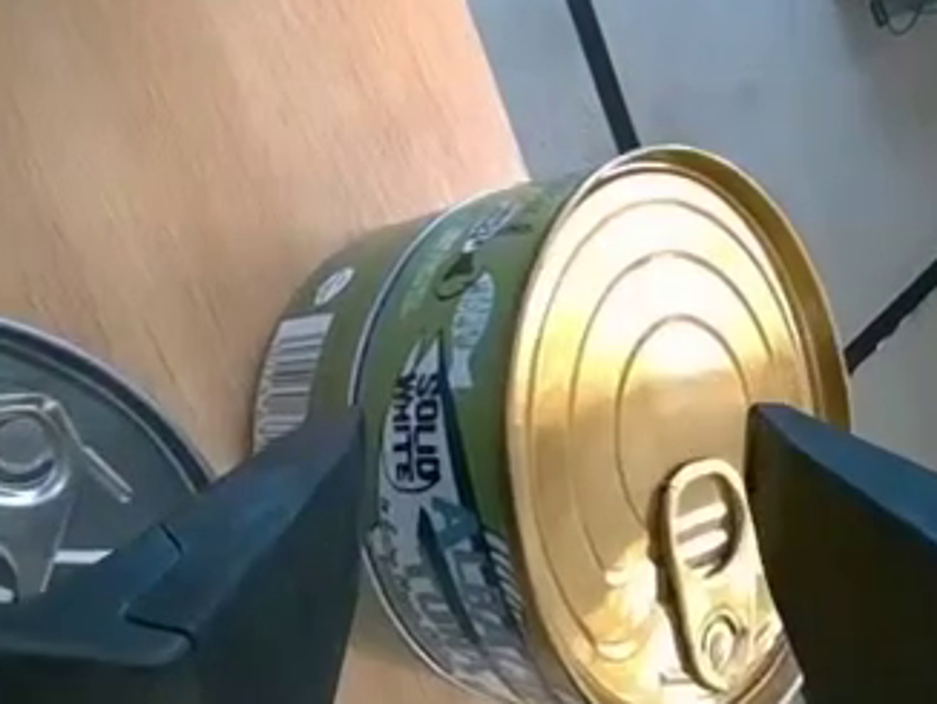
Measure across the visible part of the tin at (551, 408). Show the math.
Physical size ≈ 7.7 cm
Endpoints: (498, 698), (595, 170)
Size in the image = √((595 − 498)² + (698 − 170)²) = 537 px
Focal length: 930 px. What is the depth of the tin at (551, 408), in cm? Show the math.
Distance = focal length × physical size / size in the image = 930 × 7.7 / 537 = 13.3 cm
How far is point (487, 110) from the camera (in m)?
0.20
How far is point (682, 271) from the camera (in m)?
0.14
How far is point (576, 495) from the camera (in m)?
0.12
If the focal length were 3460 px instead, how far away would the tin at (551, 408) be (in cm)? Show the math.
Distance = focal length × physical size / size in the image = 3460 × 7.7 / 537 = 49.6 cm
